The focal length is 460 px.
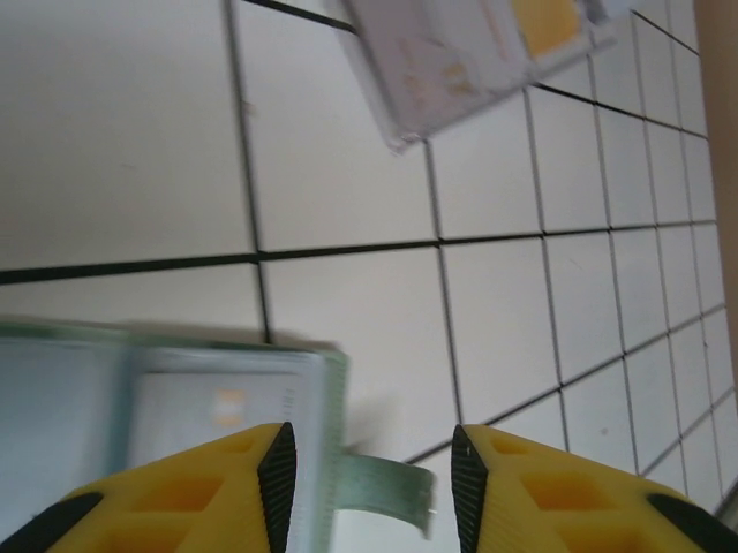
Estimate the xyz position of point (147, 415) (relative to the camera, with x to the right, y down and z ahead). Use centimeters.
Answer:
(-6.4, 4.0, 13.2)

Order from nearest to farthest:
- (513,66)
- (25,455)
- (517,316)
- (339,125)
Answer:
(25,455) → (339,125) → (513,66) → (517,316)

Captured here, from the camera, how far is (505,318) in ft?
0.865

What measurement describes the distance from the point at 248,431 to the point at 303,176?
0.122 m

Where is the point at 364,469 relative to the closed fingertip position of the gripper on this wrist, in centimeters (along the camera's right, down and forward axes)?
(-0.2, 4.3, 9.1)

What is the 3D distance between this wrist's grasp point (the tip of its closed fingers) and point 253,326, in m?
0.087

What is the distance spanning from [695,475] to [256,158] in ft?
1.682

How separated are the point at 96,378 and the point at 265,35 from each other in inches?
5.47

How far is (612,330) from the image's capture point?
1.149ft

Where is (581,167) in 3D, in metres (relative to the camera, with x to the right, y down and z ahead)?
(0.159, -0.083, 0.335)

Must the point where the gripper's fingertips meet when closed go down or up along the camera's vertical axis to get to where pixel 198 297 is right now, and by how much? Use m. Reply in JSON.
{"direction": "up", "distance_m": 0.028}

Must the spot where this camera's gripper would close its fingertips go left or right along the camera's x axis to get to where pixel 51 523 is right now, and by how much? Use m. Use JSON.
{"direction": "left", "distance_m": 0.041}

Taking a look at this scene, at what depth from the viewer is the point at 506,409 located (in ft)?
0.849

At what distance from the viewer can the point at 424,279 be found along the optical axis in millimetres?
225

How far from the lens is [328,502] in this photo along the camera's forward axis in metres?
0.177

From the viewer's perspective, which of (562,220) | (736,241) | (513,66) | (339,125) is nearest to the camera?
(339,125)

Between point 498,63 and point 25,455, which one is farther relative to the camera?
point 498,63

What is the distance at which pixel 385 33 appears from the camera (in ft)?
0.714

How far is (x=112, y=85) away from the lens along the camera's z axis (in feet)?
0.468

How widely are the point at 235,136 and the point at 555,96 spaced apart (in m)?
0.246

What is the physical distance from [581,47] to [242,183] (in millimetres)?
172

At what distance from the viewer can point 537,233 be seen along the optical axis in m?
0.292

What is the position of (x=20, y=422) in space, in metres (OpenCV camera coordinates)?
(-0.094, 0.039, 0.123)

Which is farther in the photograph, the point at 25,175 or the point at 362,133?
the point at 362,133

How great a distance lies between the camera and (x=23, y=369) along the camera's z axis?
0.407 ft

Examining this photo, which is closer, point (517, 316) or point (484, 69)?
point (484, 69)

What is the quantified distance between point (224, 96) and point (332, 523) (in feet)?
0.556
